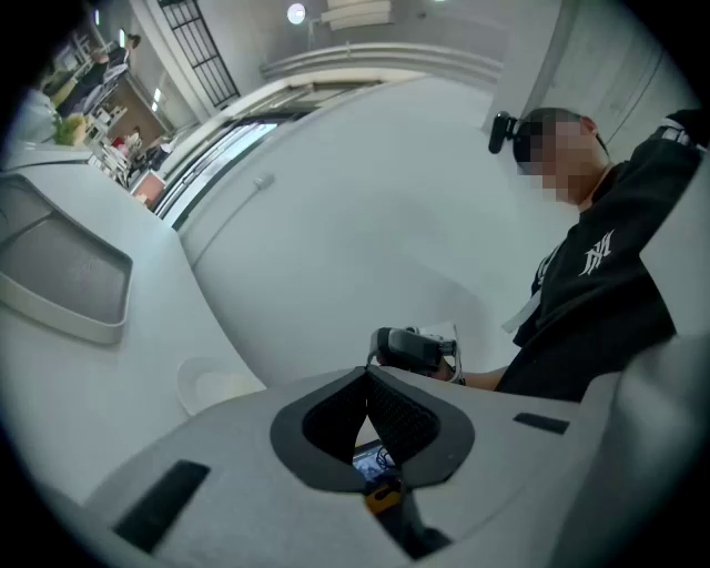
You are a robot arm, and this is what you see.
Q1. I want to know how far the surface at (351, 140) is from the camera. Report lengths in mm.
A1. 788

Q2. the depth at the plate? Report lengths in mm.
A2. 203

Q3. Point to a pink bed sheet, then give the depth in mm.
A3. No pink bed sheet in this image.

